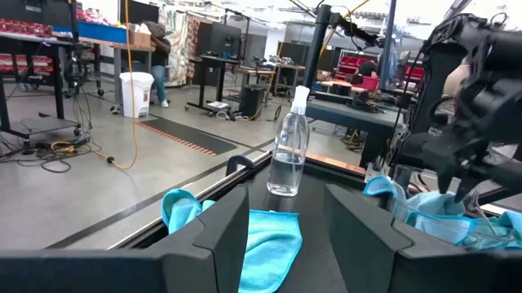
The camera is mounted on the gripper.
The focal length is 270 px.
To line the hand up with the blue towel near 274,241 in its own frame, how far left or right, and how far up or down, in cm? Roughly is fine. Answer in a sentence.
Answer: The sideways and vertical offset from the gripper's axis to the blue towel near 274,241 is 1 cm to the right and 25 cm down.
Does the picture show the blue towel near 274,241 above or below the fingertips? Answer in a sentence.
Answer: The blue towel near 274,241 appears below the fingertips in the picture.
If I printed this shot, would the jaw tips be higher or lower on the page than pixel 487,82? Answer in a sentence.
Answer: The jaw tips are lower in the shot.
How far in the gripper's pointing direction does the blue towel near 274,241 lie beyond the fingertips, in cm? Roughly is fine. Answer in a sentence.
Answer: The gripper's remaining advance to be level with the blue towel near 274,241 is 27 cm.
